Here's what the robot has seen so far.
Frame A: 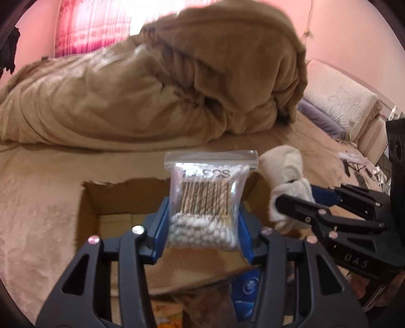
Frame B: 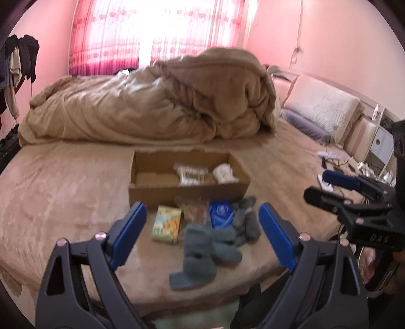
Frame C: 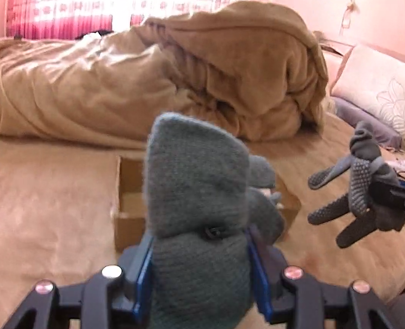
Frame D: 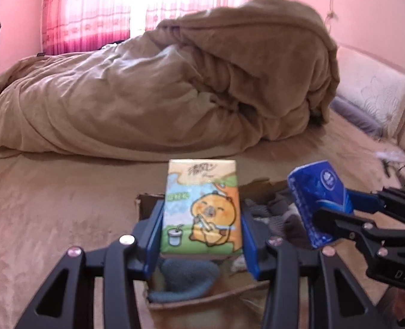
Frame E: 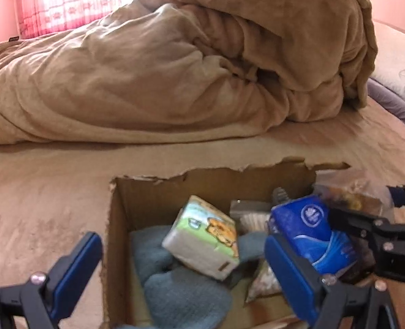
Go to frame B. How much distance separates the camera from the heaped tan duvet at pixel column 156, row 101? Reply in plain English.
18.1 in or so.
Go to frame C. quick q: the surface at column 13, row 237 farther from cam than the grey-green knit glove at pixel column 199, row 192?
Yes
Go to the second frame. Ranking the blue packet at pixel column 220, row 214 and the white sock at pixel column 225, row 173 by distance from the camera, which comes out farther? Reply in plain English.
Looks like the white sock.
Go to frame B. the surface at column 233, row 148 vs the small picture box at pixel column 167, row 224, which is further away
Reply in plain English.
The surface at column 233, row 148 is further.
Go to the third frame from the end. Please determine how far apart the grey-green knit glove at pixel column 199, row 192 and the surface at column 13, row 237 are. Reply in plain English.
Estimated: 12.4 in.
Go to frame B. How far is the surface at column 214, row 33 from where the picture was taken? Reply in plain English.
I'd say 81.9 in.
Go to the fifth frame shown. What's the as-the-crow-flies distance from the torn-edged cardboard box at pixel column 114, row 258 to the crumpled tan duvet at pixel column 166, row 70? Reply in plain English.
Around 9.6 in, point to point.
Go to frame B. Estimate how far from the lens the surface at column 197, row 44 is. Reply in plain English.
84.2 in from the camera.
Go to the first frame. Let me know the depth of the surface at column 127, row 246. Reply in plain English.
Estimated at 2.4 in.
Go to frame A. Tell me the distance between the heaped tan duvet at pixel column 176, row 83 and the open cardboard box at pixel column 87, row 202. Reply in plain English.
It comes to 11.8 in.
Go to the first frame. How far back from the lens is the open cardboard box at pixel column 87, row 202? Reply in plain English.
The depth is 5.8 in.
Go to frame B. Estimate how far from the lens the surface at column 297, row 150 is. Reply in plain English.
Around 27.2 in.
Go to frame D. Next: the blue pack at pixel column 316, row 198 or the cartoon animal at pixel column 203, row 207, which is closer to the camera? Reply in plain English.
Closer: the cartoon animal
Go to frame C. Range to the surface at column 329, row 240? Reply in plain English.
13.7 in from the camera.
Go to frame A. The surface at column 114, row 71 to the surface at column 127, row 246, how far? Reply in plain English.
I'd say 12.2 in.
